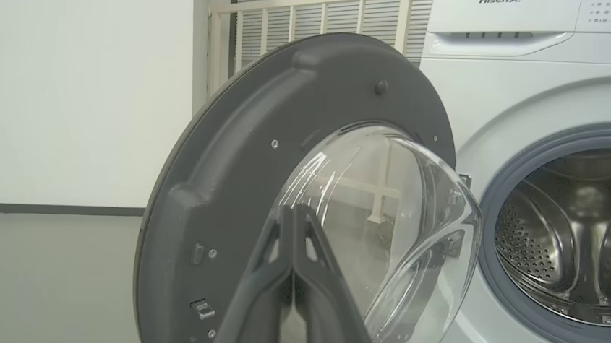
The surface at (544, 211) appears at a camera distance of 85 cm.
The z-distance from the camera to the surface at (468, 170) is 59 cm.
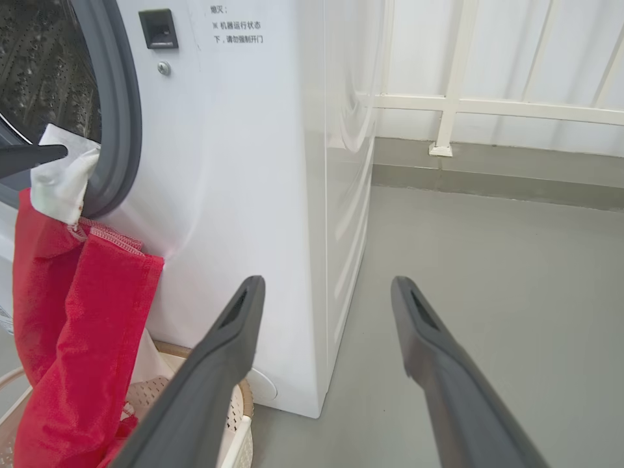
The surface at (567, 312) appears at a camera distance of 62 cm.
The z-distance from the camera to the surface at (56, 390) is 31 cm.
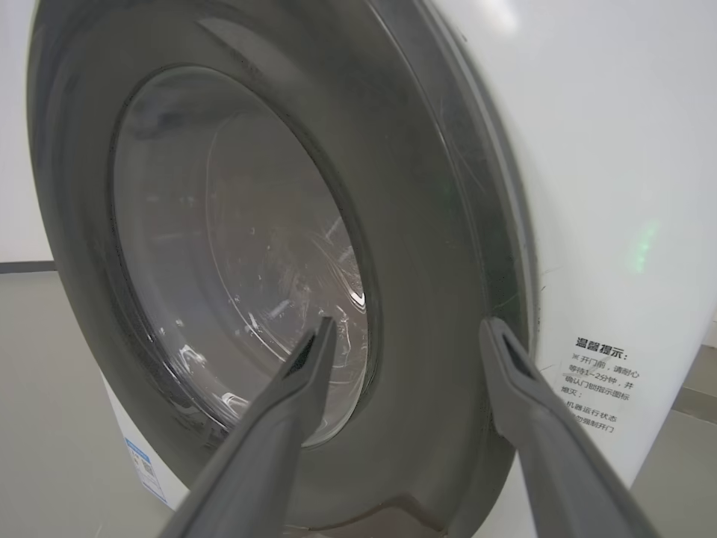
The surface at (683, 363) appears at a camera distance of 15 cm.
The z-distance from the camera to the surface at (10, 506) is 61 cm.
